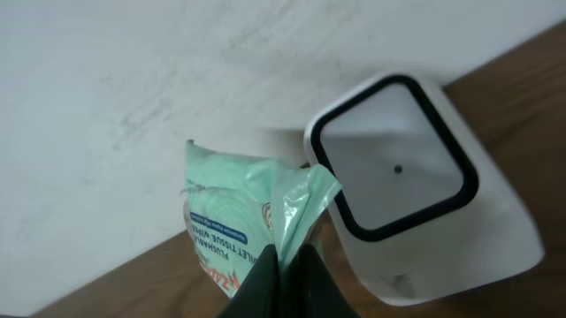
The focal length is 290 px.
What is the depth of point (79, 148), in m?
0.262
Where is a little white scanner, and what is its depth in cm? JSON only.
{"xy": [435, 225], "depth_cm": 14.2}
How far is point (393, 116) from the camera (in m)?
0.163
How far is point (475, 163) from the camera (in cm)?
13.6
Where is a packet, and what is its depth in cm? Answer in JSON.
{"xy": [258, 199], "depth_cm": 11.0}
